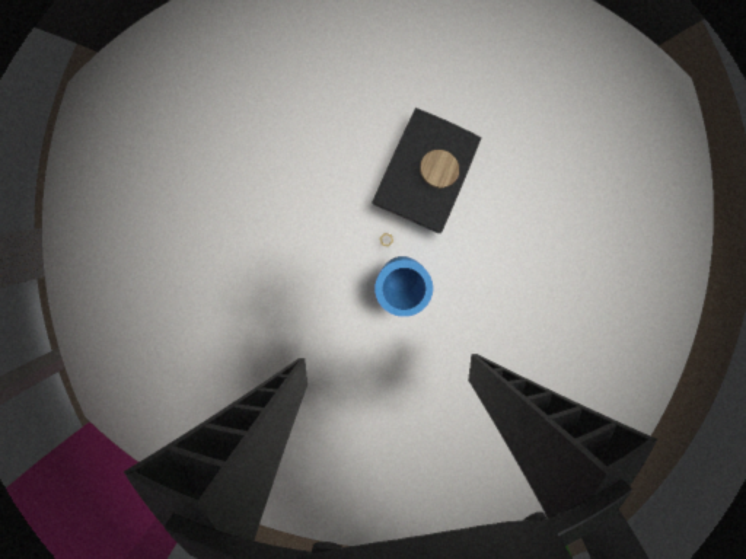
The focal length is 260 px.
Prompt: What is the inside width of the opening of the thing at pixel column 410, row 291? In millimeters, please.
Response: 27

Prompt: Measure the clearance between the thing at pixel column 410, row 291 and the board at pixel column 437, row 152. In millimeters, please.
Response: 25

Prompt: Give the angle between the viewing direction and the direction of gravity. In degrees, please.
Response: 12

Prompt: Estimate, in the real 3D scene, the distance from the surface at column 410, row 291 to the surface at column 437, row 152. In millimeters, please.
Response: 104

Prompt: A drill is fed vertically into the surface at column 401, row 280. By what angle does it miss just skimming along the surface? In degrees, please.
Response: 90

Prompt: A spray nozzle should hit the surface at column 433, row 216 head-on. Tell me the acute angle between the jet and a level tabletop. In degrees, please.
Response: 90

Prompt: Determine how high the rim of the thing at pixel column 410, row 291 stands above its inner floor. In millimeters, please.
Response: 42

